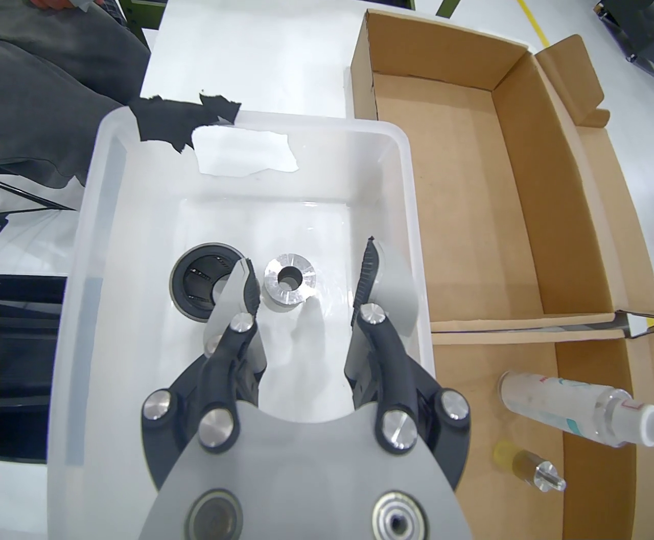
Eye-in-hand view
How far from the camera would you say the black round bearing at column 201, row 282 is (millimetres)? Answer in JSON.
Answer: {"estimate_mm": 179}
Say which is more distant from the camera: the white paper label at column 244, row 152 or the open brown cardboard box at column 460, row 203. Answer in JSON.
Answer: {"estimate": "open brown cardboard box"}
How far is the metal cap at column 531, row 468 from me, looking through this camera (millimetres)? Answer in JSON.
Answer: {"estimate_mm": 177}
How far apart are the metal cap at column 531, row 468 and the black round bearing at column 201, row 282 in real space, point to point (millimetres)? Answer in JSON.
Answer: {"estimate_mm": 304}
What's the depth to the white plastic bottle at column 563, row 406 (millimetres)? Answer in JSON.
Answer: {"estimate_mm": 166}
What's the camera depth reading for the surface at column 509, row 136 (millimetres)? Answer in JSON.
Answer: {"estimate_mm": 296}
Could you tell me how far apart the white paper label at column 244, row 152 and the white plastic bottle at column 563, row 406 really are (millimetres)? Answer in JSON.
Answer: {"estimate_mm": 309}
